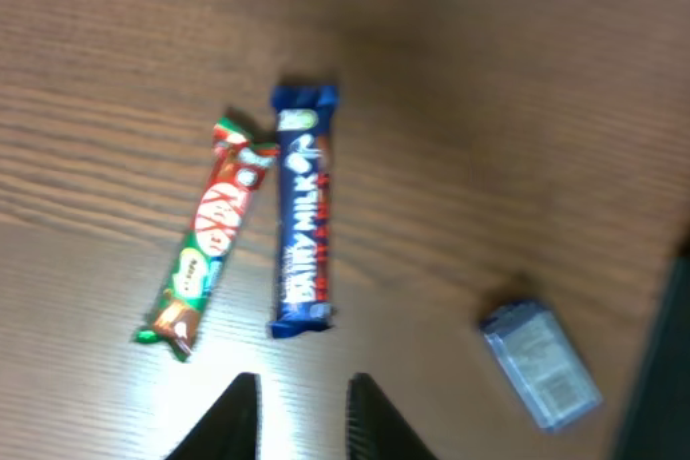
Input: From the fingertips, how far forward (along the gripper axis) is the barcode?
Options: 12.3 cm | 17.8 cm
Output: 12.3 cm
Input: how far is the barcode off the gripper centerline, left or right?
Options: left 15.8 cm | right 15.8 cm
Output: right 15.8 cm
